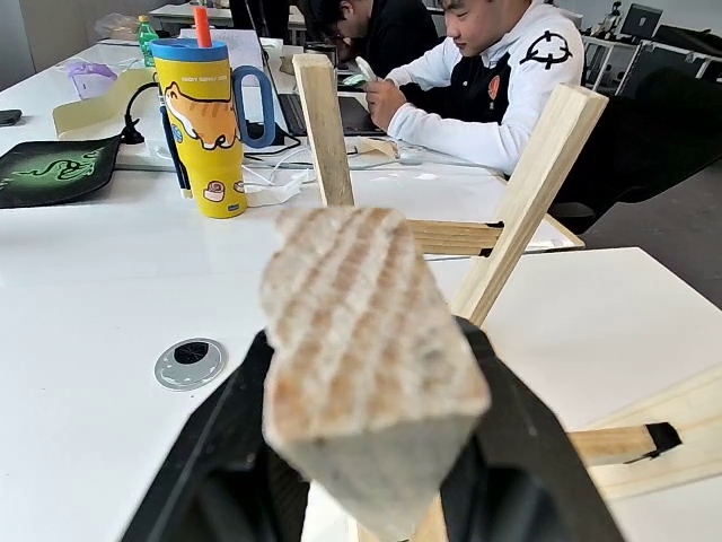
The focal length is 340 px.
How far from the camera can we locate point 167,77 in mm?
385

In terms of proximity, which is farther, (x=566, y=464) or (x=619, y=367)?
(x=619, y=367)

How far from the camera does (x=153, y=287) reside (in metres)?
0.38

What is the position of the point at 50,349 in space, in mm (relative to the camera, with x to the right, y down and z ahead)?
(-288, 48, 308)

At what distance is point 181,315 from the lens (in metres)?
0.35

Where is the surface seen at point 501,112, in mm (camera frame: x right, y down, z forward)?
(324, -448, 838)

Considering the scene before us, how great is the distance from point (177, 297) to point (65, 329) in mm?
98

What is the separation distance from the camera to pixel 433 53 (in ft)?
3.43

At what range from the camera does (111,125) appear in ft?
2.33

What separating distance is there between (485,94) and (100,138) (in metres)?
0.88

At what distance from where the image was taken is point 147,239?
1.454 ft

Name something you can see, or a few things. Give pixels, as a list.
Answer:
- round cable grommet (191, 363)

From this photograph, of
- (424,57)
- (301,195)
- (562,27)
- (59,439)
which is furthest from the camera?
(424,57)

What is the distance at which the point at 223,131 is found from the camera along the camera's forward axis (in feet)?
1.42

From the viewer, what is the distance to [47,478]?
0.23m

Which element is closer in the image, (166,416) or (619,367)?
(166,416)

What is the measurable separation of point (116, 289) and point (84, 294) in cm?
3.0

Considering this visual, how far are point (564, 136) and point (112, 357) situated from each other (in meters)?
0.39
